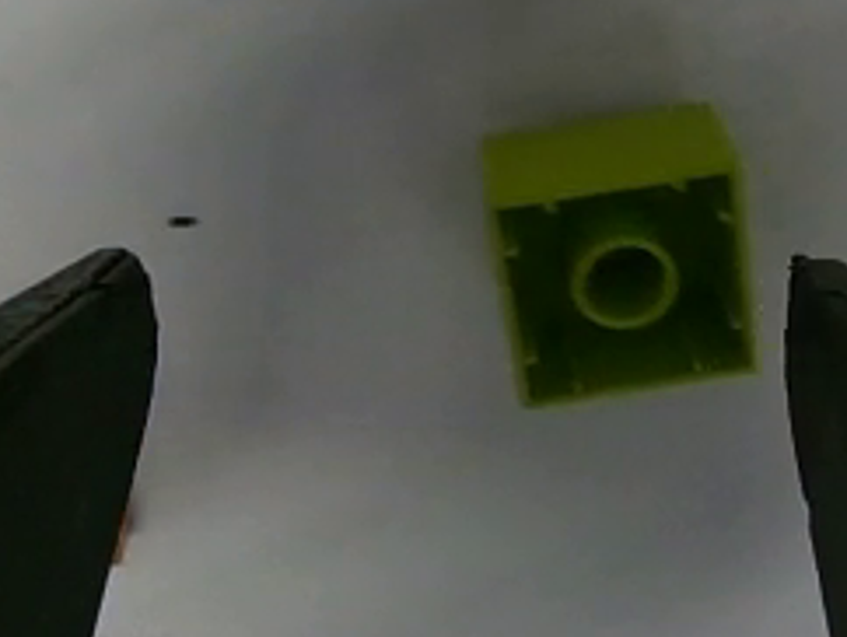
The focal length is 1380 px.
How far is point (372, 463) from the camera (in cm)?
21.2
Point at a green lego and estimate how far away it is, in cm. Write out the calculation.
Position in the image: (621, 239)
Opposite edges: (601, 121), (645, 387)
Size in the image = sqrt((645 - 601)^2 + (387 - 121)^2) = 270 px
Actual size ≈ 3.5 cm
Depth = focal length * actual size / size in the image = 1380 * 3.5 / 270 = 17.9 cm
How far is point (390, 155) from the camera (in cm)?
19.0
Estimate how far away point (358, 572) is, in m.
0.221
